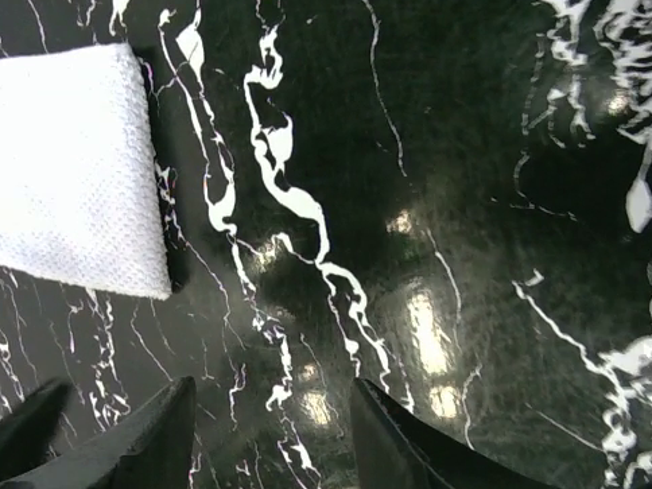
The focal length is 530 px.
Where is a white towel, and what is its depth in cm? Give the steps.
Position in the image: (24, 154)
Edges: (11, 58), (31, 274)
Apparent size = √((31 - 11)² + (274 - 58)²) = 217 px
Physical size ≈ 12.6 cm
Depth = focal length · physical size / apparent size = 530 · 12.6 / 217 = 30.8 cm
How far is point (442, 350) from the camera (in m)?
0.226
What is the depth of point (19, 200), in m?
0.325
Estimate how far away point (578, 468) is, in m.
0.212
